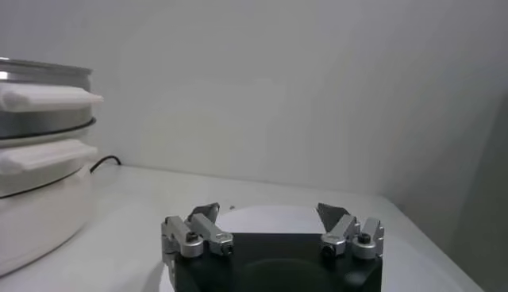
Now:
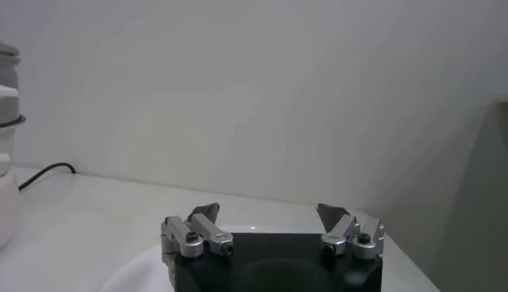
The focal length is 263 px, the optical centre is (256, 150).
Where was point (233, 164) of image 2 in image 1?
[261, 154]
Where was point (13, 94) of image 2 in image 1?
[99, 100]
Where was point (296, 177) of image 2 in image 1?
[318, 165]
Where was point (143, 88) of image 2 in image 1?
[179, 88]
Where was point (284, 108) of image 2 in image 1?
[307, 102]
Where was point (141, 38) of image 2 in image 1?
[177, 43]
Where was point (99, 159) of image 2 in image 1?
[141, 152]
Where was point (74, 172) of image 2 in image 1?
[119, 164]
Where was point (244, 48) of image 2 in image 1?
[269, 48]
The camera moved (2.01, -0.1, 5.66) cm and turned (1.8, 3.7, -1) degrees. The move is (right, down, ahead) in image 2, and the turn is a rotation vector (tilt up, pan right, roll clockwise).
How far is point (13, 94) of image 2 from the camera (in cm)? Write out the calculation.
Same point in image 1: (99, 100)
Lens distortion: small
Without the rotation = (99, 100) rotated by (-1.8, -3.7, 1) degrees = (77, 104)
Shift in x = 77 - 13 = 64 px
Pixels from centre = 77 - 256 = -179 px
Depth = (focal length * move right - pixels from centre * move ahead) / shift = (263 * 2.01 - (-179) * 5.66) / 64 = (528.63 - (-1013.14)) / 64 = 1541.77 / 64 = 24.1 cm
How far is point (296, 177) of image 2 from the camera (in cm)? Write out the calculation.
Same point in image 1: (318, 165)
Lens distortion: small
Without the rotation = (318, 165) rotated by (-1.8, -3.7, 1) degrees = (300, 174)
Shift in x = 300 - 296 = 4 px, too small to triangulate
Depth by eye ≈ 57.0 cm
